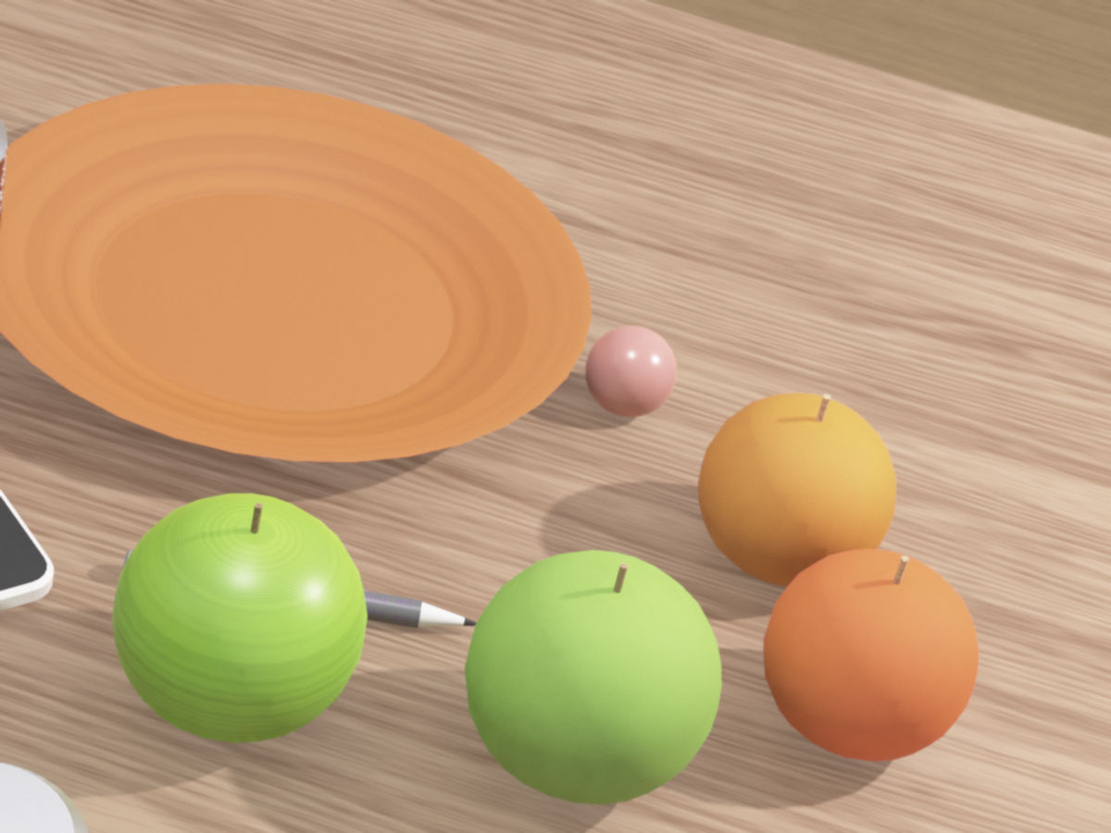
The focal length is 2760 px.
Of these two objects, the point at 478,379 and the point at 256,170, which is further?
the point at 256,170

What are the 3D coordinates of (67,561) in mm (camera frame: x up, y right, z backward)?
(-47, -159, -900)

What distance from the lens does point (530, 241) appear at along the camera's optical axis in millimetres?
1062

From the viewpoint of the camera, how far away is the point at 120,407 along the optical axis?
932mm

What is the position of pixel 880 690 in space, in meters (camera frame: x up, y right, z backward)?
(-0.085, 0.101, -0.858)

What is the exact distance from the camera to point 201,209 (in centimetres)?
106.1

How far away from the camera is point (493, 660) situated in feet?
2.715

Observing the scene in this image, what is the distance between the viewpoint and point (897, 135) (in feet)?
3.975

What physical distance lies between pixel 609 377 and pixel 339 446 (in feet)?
0.362

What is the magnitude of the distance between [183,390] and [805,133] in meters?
0.349

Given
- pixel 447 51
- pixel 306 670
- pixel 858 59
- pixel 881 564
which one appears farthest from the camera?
pixel 858 59

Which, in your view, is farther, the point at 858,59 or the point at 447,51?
the point at 858,59

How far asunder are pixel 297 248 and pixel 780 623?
0.906 ft

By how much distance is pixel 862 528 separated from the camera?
0.927 m

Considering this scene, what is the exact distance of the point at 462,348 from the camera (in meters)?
1.020

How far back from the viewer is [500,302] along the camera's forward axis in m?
1.041

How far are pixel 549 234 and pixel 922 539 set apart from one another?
0.189m
